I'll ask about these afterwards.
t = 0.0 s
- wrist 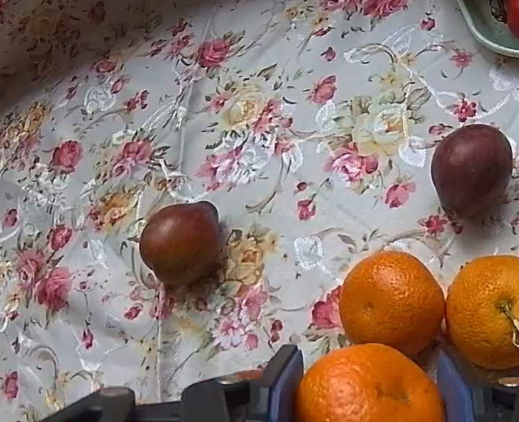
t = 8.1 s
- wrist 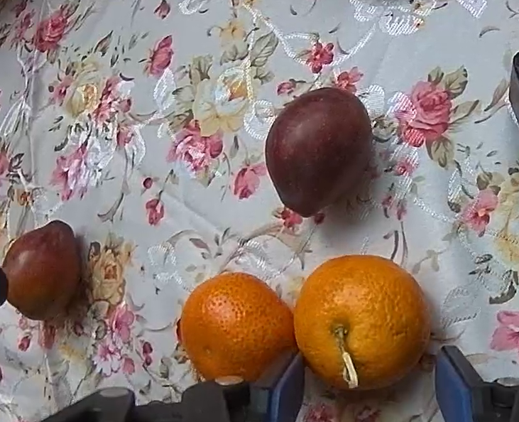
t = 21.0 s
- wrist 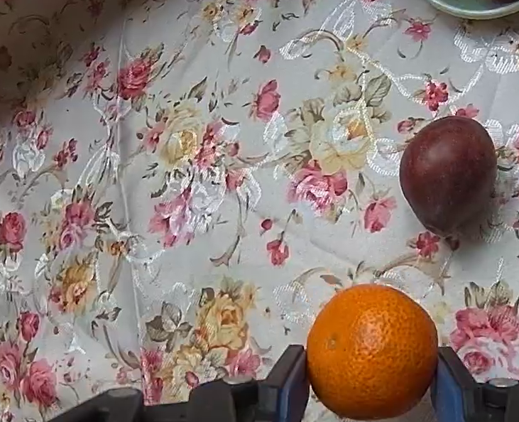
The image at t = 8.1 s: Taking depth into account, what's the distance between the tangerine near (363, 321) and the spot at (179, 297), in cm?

8.5

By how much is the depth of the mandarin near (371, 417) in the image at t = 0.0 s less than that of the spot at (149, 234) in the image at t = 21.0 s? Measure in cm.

13.5

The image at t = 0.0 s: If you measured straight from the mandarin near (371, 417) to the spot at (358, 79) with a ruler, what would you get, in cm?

19.6

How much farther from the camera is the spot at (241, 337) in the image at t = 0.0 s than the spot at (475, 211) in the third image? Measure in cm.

6.0

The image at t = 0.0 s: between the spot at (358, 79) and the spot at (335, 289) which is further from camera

spot at (358, 79)

